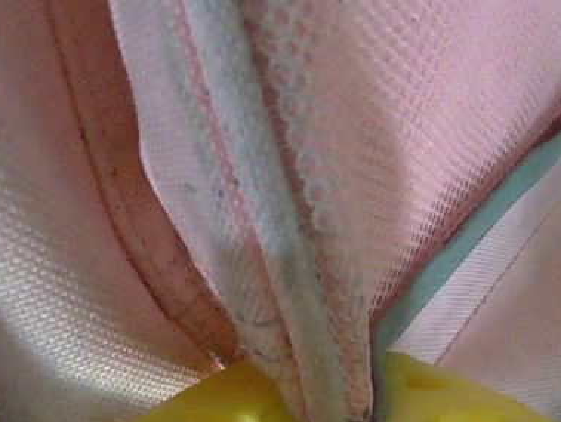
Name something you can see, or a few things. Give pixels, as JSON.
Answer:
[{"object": "backpack", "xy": [434, 33]}]

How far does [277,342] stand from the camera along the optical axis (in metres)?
0.07

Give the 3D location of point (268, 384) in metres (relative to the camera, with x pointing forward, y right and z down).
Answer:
(0.079, -0.001, 0.023)

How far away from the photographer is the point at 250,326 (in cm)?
7.6

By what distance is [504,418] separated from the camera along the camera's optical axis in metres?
0.07

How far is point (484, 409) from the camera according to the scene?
72mm

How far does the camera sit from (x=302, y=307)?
0.07 m

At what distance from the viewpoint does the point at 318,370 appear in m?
0.07

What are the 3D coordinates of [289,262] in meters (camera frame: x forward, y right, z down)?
(0.070, 0.001, 0.006)

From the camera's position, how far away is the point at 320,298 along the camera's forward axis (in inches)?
2.83

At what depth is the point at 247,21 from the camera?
59 millimetres
